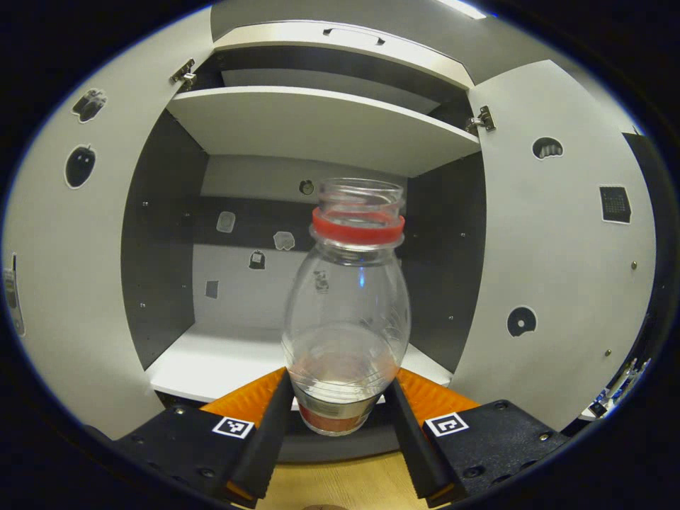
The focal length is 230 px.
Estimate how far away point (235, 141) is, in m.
0.36
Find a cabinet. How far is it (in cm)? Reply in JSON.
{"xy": [318, 127], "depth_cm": 31.9}
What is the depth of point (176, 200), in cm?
31.7
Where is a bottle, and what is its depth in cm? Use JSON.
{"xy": [347, 319], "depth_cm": 8.6}
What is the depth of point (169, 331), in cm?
30.6
